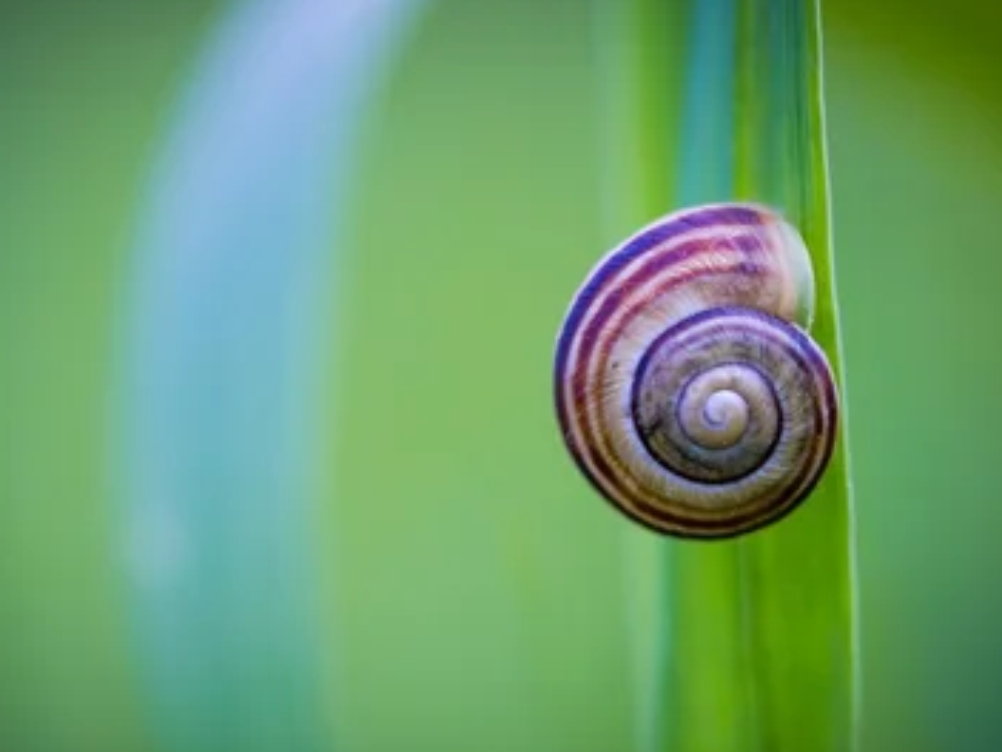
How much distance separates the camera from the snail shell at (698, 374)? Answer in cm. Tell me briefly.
About 8.4cm.
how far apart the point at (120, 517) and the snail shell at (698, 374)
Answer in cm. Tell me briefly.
Roughly 3.7cm.
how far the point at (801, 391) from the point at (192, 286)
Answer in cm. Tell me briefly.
Close to 3.8cm.
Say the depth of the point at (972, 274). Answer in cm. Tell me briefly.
9.0cm from the camera.
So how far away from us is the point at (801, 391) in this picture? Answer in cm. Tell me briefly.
Looks like 8.4cm.
